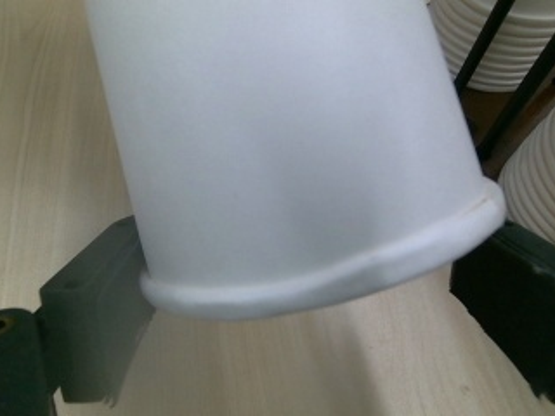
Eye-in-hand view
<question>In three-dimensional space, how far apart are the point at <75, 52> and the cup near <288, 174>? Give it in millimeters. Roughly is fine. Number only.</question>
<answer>257</answer>
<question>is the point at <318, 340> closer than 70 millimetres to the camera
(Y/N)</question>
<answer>N.</answer>
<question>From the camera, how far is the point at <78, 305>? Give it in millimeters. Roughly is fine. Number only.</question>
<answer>67</answer>
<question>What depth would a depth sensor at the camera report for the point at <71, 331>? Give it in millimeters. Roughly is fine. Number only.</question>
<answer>68</answer>
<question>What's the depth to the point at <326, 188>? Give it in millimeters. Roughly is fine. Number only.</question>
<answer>65</answer>
